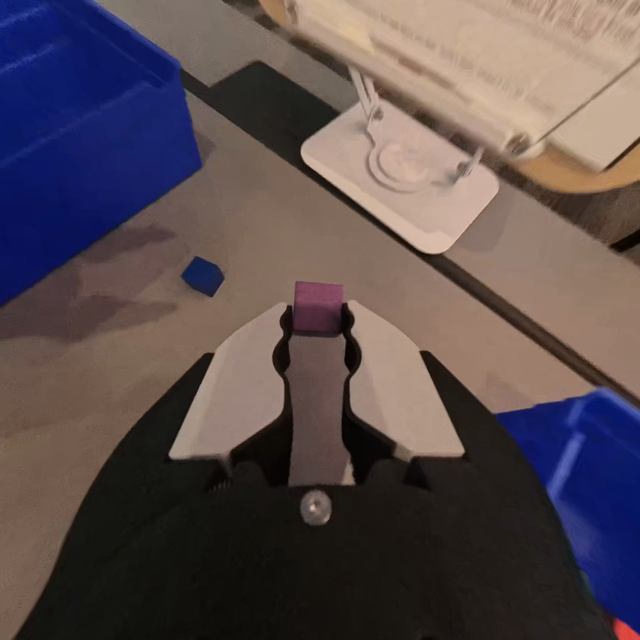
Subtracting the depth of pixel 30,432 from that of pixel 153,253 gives 6.2 centimeters.
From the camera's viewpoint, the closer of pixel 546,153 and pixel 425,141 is pixel 546,153.
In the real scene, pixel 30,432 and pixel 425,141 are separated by 52.2 centimeters, point to point.
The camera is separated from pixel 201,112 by 35.4 centimeters.
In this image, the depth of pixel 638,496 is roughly 20.5 centimeters.
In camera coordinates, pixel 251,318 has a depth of 26.9 centimeters.
